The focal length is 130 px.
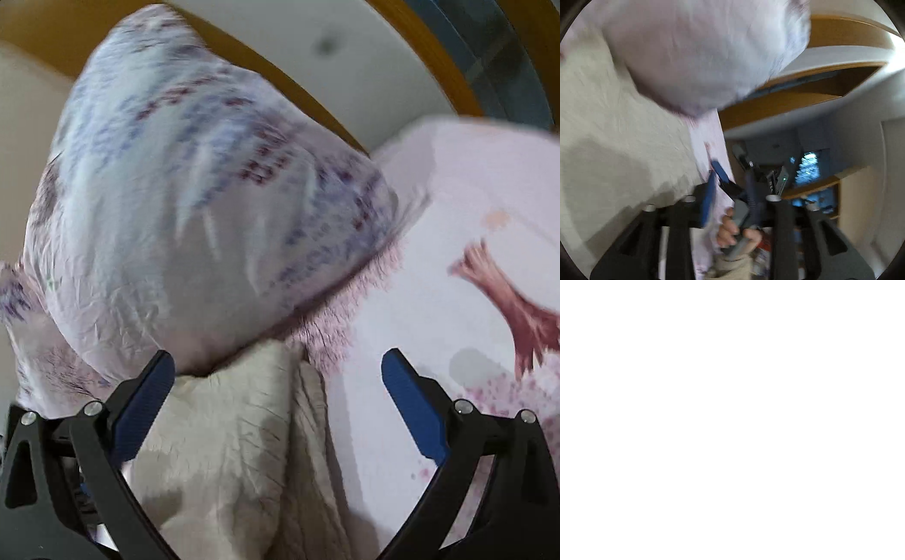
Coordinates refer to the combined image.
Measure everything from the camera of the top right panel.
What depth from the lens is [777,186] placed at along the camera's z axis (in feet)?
0.79

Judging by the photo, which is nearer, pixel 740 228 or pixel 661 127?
pixel 740 228

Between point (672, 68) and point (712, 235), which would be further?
point (712, 235)

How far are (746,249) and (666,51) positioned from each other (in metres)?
0.34

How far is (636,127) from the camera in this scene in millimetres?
190

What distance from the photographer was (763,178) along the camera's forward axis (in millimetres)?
218

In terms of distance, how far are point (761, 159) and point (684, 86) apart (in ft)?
11.96

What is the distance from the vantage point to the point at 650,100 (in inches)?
9.05

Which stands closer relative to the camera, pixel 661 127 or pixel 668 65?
pixel 668 65

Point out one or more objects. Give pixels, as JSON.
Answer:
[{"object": "shelf", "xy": [818, 188]}, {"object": "wooden headboard", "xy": [776, 108]}]

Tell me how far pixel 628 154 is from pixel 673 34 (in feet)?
0.60

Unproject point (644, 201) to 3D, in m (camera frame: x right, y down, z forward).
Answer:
(-0.137, 0.097, 0.161)

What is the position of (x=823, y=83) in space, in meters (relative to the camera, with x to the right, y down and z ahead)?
(1.289, -0.783, 1.383)

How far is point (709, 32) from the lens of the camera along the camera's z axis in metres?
0.13

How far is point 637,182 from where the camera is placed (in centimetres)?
16.2

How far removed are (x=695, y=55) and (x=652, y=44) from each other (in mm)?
68

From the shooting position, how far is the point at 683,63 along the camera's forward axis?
0.17 meters

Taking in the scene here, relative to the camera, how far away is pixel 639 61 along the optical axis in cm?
12.4
